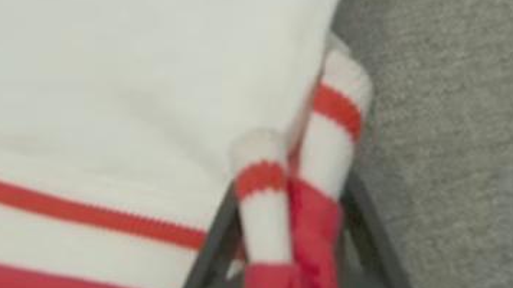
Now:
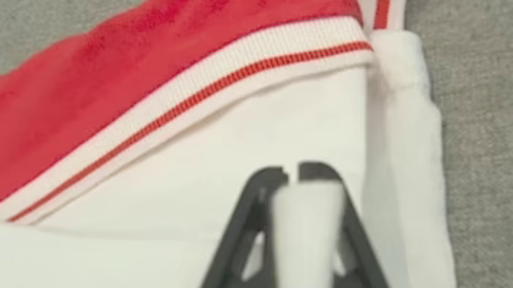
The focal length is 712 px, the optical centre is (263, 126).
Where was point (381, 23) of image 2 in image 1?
moved
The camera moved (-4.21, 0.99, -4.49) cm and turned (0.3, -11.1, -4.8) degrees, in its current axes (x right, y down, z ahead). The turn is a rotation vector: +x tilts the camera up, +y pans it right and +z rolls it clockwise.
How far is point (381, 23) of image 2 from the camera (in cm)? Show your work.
Same point in image 1: it moved, so can't triangulate
Depth by eye: about 18.2 cm
